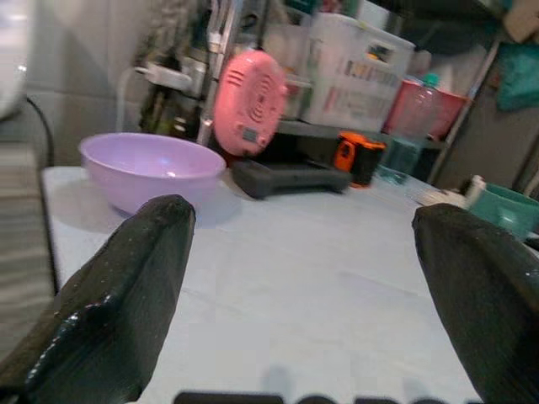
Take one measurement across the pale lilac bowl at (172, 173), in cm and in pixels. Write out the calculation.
Physical size ≈ 12.6 cm
Edge pixels: (89, 173), (221, 173)
Size in pixels = 221 − 89 = 132 px
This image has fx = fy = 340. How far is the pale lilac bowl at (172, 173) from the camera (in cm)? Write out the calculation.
Distance = focal length × physical size ÷ size in pixels = 340 × 12.6 ÷ 132 = 32.5 cm
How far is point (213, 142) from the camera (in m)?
0.558
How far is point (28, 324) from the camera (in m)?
0.208
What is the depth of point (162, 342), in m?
0.080
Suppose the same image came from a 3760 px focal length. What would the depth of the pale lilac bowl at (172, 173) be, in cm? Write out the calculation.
Distance = focal length × physical size ÷ size in pixels = 3760 × 12.6 ÷ 132 = 358.9 cm
